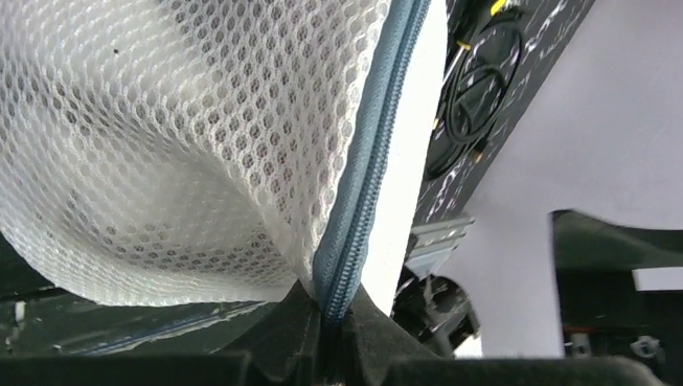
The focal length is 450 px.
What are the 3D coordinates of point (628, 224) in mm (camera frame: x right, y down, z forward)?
(414, 45, 648)

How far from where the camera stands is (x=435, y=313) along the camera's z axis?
1.605 feet

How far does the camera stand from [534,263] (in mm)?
733

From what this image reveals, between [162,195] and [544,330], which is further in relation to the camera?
[544,330]

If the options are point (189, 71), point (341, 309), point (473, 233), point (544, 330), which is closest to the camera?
point (341, 309)

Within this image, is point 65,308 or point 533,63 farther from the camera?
point 533,63

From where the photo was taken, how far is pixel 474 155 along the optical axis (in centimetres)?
61.9

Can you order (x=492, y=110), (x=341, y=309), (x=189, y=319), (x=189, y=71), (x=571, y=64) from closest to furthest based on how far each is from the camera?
(x=341, y=309) → (x=189, y=71) → (x=189, y=319) → (x=492, y=110) → (x=571, y=64)

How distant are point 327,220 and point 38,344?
11.34 inches

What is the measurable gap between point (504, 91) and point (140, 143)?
0.50 meters

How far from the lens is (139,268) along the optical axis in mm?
158

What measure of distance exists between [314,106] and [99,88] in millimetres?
72

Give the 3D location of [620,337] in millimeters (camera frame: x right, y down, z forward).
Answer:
(177, 91, 280)

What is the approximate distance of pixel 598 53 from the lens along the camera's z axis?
0.66m

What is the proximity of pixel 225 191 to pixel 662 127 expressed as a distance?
68.1 cm

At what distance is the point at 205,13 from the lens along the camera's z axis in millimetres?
131

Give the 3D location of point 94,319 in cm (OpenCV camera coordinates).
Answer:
(-17.4, 8.9, 31.1)

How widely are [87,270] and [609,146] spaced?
0.70m

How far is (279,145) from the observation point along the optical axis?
4.51 inches

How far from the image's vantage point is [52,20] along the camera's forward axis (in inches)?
5.52

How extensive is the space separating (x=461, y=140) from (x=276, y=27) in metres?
0.43

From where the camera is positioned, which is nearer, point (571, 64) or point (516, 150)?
point (571, 64)

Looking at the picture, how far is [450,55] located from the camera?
433 mm
